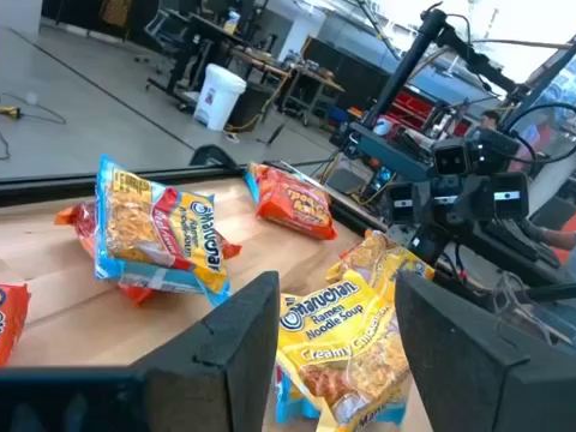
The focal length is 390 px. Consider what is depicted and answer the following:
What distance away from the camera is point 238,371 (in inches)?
2.56

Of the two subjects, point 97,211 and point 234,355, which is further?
point 97,211

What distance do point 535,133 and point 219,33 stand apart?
3.922 m

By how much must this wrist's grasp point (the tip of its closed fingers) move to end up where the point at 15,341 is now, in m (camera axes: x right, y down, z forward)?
(-0.170, 0.051, 0.116)

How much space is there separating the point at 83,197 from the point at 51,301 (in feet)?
0.571

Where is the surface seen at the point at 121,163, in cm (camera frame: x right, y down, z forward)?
(-107.8, -33.9, 256.8)

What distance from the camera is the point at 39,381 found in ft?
0.118

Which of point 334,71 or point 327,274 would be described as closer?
point 327,274

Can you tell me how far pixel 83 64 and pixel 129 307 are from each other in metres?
4.598

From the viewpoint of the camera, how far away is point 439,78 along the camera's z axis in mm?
4169

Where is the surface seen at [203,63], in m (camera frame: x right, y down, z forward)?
(-0.962, -1.749, 4.488)

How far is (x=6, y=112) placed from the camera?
2.441 metres

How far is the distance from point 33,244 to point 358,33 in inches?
213.53

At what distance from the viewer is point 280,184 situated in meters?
0.644

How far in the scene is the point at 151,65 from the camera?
5.367 metres

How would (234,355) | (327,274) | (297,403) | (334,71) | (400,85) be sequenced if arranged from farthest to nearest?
(334,71) > (400,85) > (327,274) > (297,403) > (234,355)

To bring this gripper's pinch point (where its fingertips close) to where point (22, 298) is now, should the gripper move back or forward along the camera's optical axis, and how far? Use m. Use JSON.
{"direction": "forward", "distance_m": 0.137}

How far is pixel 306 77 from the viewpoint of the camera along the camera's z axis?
17.411 ft

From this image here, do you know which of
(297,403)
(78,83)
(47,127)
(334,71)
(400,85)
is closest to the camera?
(297,403)

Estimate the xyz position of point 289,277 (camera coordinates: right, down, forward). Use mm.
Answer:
(3, 78, 489)

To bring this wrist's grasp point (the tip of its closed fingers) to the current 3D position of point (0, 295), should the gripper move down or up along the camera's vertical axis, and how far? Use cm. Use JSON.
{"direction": "down", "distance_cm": 2.7}

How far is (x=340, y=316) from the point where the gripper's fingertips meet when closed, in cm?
23.7

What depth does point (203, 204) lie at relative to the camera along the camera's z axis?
0.403 meters

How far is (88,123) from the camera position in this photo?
287.4 cm

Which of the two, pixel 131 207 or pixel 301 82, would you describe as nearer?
pixel 131 207

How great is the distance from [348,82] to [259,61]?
1390 mm

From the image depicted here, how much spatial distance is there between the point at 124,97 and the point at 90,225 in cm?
383.8
